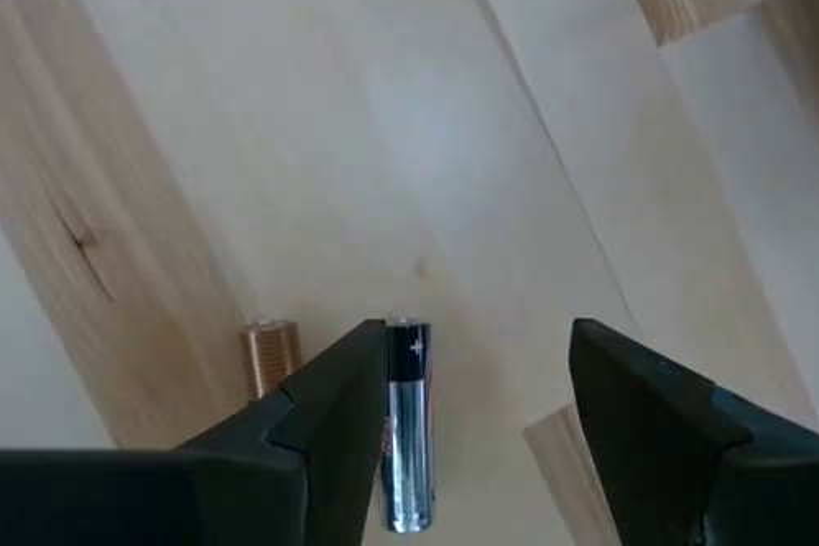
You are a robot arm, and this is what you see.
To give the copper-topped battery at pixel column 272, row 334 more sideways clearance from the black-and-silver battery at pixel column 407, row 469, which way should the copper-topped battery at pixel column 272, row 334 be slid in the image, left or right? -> Left
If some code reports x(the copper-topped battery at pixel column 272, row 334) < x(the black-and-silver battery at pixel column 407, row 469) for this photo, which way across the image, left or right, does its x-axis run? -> Right
